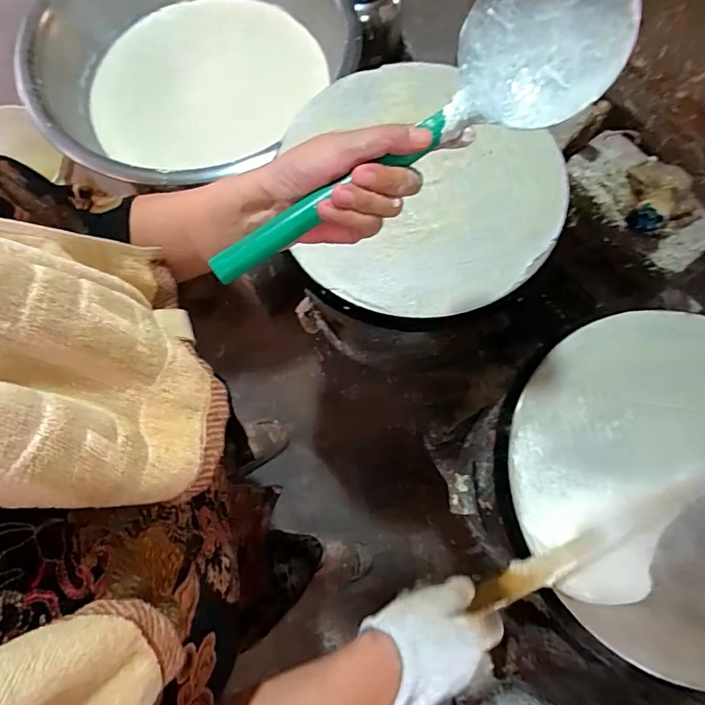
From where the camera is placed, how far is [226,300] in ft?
4.68

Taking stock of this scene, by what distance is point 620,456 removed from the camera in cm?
53.4

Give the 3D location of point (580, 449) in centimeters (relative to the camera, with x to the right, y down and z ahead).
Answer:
(25.2, 10.5, 53.7)

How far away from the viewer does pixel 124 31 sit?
1.12 metres

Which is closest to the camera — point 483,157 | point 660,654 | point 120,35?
point 660,654

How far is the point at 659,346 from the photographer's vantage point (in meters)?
0.55

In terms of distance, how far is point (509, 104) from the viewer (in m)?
0.33

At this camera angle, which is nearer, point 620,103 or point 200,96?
point 620,103

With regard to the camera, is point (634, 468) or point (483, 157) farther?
point (483, 157)

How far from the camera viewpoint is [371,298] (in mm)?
582

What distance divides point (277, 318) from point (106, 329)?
1218mm

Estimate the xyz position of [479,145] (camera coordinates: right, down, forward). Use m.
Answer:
(0.170, -0.279, 0.624)

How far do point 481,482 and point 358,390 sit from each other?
69.9cm

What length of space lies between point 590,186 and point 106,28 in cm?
116.7

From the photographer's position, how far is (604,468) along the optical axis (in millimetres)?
532

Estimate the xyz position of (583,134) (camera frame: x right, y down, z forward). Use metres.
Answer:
(0.375, -0.357, 0.759)

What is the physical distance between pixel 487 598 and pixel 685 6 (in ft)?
2.71

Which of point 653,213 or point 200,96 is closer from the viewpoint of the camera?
point 653,213

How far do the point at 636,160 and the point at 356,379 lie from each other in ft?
2.91

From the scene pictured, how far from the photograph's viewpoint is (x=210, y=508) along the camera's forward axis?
32.7 centimetres

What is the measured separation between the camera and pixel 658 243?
0.73m

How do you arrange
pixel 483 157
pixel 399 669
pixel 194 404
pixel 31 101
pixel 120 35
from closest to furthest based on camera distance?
pixel 194 404 → pixel 399 669 → pixel 483 157 → pixel 31 101 → pixel 120 35

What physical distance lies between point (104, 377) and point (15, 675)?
120mm
